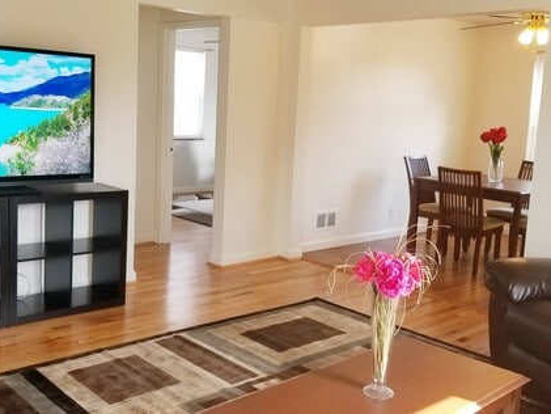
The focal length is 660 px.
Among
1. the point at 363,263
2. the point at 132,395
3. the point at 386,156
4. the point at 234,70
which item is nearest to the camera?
the point at 363,263

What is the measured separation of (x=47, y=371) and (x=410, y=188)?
12.1 feet

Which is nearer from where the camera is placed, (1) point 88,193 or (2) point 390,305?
(2) point 390,305

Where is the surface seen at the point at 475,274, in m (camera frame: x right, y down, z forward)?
(1.60, 0.54, 5.28)

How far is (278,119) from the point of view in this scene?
5.45 meters

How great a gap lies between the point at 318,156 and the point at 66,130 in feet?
8.43

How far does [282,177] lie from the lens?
5.52 m

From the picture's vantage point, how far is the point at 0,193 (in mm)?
3506

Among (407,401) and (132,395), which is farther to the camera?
(132,395)

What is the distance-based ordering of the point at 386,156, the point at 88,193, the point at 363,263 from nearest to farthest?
the point at 363,263
the point at 88,193
the point at 386,156

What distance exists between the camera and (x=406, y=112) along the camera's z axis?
654 cm

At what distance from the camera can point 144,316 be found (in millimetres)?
3921

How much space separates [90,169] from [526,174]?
4120mm

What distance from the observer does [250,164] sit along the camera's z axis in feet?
17.5

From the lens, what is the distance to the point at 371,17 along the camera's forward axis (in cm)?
477

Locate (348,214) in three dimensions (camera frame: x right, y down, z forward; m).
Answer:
(0.70, 0.07, 6.26)

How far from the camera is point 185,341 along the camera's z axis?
3.54 meters

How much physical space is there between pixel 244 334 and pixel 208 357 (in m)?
0.39

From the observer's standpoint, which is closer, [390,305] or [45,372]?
[390,305]

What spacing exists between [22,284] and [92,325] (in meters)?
0.62

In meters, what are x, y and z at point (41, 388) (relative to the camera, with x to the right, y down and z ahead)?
(-1.04, 0.80, 2.89)

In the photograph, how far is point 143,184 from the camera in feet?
19.1

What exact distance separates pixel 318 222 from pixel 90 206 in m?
2.36
